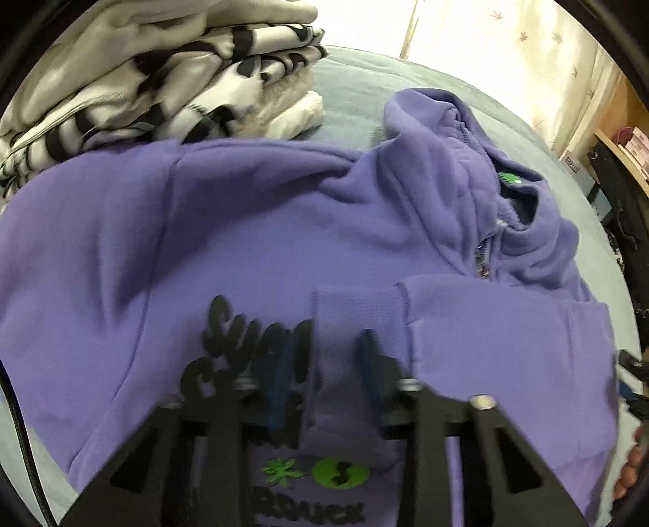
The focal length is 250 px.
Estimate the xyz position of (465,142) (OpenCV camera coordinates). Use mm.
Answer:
(160, -148, 216)

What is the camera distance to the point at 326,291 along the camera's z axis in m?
0.124

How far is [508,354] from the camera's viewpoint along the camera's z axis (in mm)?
118

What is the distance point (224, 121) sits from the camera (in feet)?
0.344

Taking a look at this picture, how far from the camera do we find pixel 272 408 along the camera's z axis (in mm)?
67

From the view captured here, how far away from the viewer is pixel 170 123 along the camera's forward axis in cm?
8.0

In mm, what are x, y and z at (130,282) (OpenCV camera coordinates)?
(-95, 4, 96)

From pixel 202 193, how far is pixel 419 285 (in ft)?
0.387

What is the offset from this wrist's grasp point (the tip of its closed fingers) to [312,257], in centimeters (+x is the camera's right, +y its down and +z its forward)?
(-0.5, -4.4, 0.3)

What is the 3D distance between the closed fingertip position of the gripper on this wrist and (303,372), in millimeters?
28

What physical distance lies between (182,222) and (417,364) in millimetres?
135

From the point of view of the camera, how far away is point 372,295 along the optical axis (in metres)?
0.125

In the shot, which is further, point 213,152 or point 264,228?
point 264,228

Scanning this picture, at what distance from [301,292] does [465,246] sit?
11.9 cm

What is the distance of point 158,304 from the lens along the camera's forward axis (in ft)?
0.348

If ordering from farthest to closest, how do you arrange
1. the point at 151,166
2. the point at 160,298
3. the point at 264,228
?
1. the point at 264,228
2. the point at 160,298
3. the point at 151,166

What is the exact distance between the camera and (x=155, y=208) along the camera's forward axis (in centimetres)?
9.0

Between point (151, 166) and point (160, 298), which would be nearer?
point (151, 166)

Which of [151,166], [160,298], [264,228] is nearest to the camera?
[151,166]

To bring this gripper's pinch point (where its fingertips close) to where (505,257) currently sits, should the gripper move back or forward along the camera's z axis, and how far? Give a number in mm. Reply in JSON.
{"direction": "forward", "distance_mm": 32}

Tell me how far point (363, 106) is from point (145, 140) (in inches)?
11.71

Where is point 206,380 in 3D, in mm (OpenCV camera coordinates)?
(-53, 49, 98)

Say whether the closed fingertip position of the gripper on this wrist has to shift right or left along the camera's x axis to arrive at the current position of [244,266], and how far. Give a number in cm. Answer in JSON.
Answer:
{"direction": "left", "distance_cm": 4.0}

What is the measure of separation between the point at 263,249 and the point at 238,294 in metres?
0.027

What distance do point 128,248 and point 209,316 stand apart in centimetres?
5.2

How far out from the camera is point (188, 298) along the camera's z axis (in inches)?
4.39

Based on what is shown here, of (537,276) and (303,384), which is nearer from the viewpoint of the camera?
(303,384)
